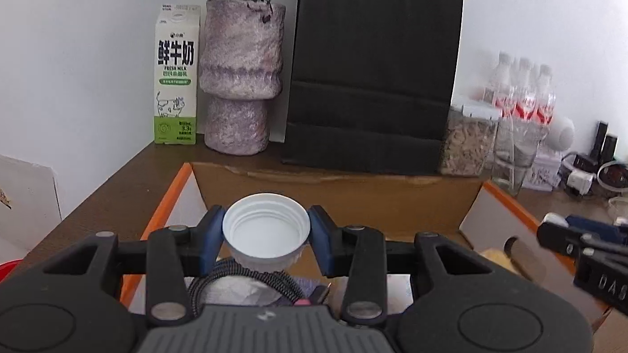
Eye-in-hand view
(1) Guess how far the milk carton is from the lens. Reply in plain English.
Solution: Around 0.500 m.
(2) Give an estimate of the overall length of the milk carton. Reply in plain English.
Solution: It comes to about 0.234 m.
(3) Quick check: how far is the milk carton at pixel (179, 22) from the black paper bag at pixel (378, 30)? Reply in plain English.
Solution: Around 0.307 m.
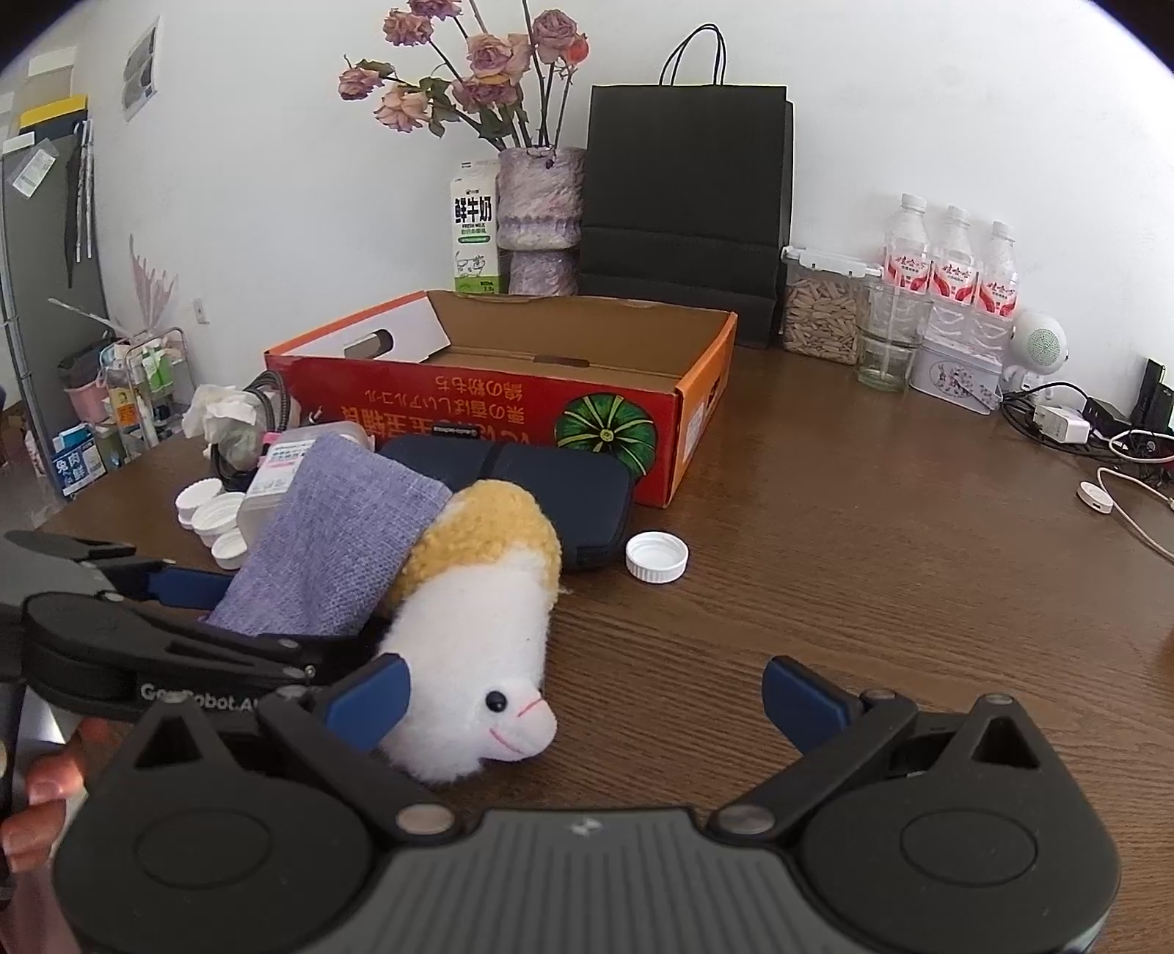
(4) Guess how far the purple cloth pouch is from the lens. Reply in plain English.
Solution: Around 0.209 m.
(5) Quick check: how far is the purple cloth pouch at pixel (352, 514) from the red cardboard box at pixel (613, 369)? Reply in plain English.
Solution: Around 0.356 m.
